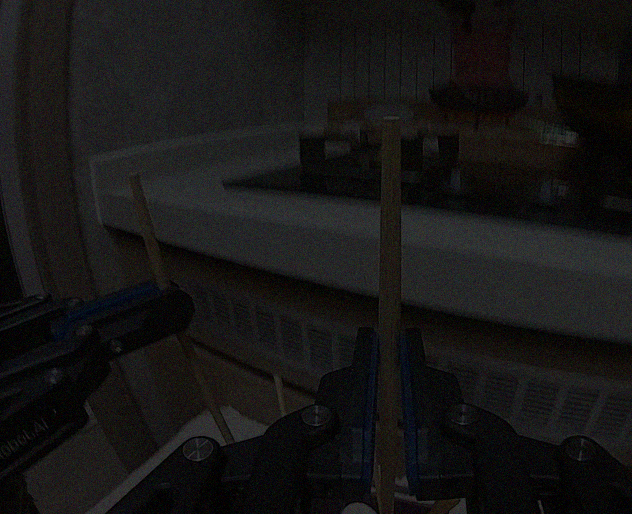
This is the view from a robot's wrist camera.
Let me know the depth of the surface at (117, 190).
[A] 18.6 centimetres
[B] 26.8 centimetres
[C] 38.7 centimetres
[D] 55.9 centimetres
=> D
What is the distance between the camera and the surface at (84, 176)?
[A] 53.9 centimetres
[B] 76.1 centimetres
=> A
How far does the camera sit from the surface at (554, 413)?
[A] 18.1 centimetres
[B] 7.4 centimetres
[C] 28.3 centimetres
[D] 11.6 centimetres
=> C
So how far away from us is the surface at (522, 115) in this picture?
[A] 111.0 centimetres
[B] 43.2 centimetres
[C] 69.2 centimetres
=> C
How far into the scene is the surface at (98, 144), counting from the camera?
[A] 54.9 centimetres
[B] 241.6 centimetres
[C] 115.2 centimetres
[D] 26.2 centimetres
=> A
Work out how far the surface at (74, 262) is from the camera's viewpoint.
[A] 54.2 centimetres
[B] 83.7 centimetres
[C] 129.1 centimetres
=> A
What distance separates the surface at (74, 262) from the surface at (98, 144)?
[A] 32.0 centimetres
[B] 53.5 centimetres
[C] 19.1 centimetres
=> C
